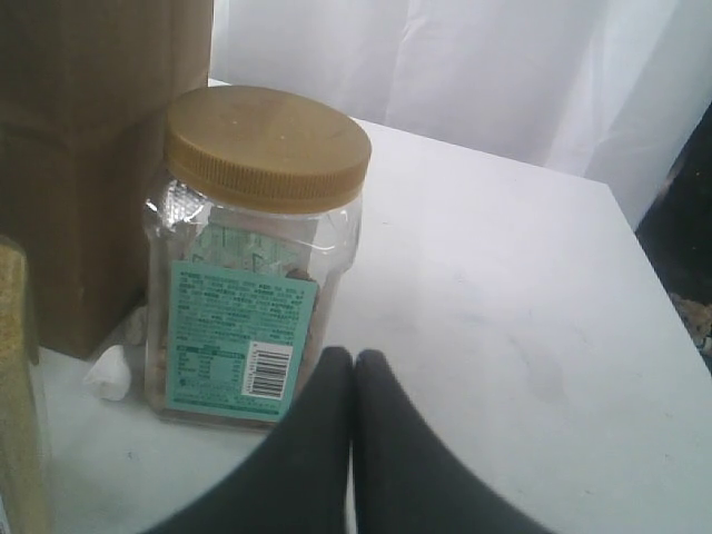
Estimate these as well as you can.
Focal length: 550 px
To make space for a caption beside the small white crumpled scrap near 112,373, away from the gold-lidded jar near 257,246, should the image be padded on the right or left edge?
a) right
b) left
b
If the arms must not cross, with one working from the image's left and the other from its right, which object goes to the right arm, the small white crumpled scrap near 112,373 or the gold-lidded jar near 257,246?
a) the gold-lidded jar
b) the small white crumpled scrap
a
